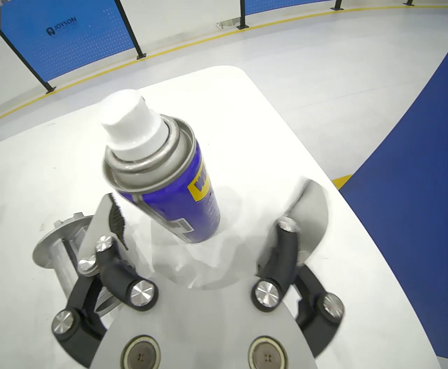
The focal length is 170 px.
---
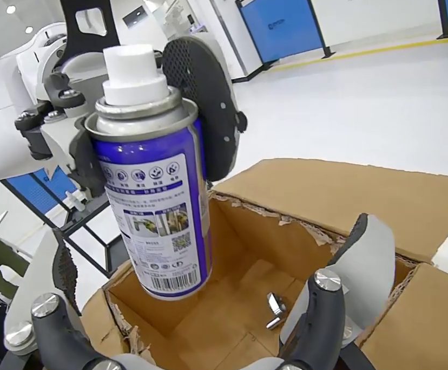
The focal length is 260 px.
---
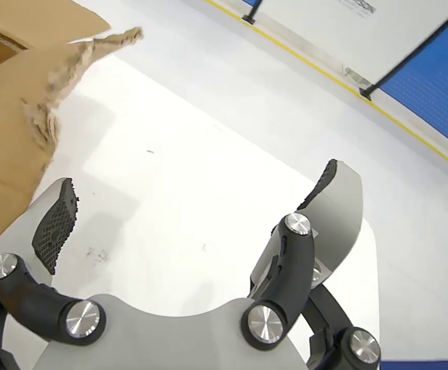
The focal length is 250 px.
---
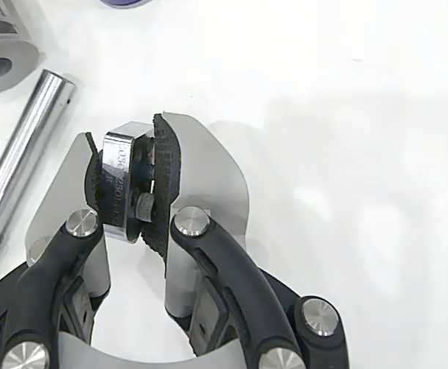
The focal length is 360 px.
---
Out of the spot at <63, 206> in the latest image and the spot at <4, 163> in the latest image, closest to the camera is the spot at <63, 206> in the latest image.
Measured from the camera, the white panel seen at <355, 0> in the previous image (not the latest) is 2.05 metres away.
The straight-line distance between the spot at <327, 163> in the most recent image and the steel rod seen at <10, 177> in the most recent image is 0.14 metres.
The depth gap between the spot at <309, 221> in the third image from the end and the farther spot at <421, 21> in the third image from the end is 2.08 metres.
